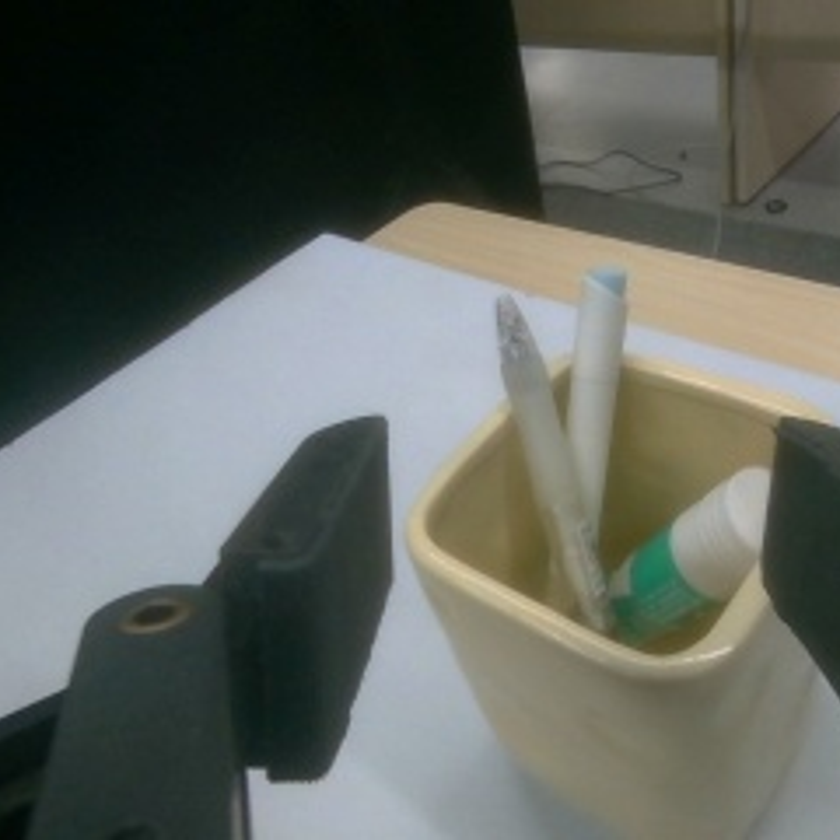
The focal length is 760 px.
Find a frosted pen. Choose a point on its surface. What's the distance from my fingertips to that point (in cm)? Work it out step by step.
Where the fingertips would meet: at (568, 479), depth ≈ 11.2 cm
Frosted pen: at (600, 309), depth ≈ 19.1 cm
Forward = object depth − fingertip depth = 19.1 − 11.2 = 7.9 cm
Right of the fingertips ≈ 1.4 cm
Down from the fingertips ≈ -3.7 cm
Straight-line distance = √(forward² + right² + down²) = √(7.9² + 1.4² + (-3.7)²) = 8.8 cm
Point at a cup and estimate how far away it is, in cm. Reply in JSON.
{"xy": [652, 729], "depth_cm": 15.1}
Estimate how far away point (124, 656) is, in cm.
6.1
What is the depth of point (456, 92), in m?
1.274
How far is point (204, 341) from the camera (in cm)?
47.9
